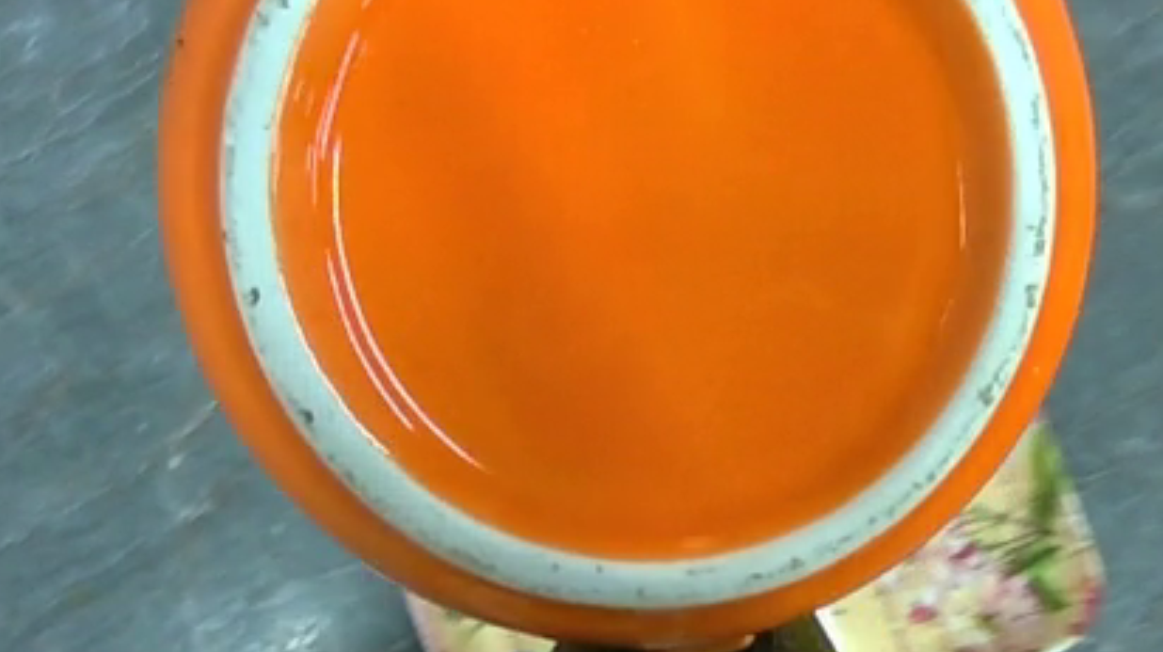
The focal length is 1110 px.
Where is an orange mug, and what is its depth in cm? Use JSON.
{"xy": [628, 134], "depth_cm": 9.5}
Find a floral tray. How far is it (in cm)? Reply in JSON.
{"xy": [1003, 588], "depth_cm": 37.9}
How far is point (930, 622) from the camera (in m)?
0.372
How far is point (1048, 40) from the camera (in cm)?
9.3
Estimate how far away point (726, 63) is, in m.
0.094
